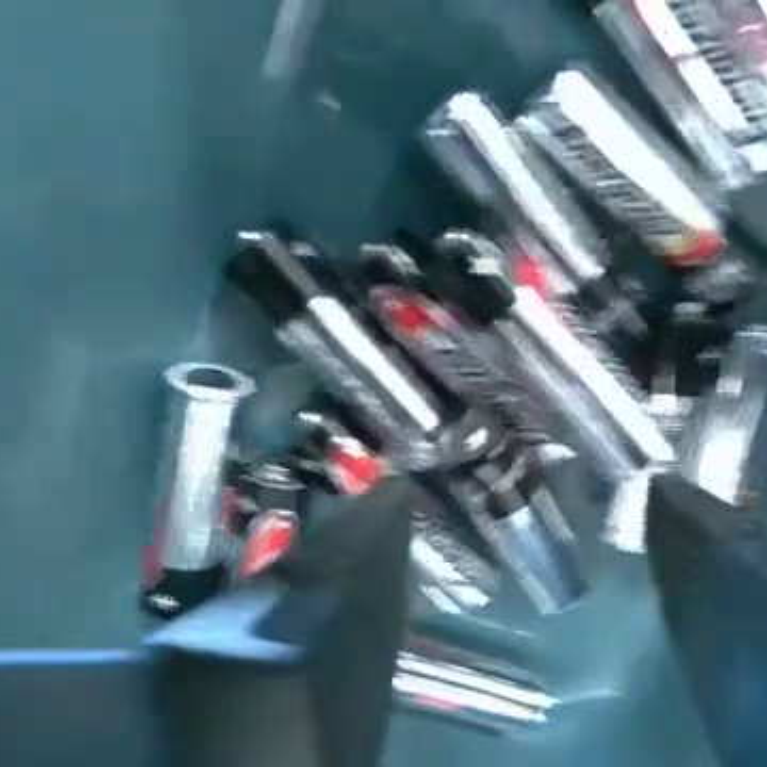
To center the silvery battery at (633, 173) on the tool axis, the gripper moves 1.6 cm to the right and 4.8 cm up.
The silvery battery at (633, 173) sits 5.5 cm from the gripper's fingertips.
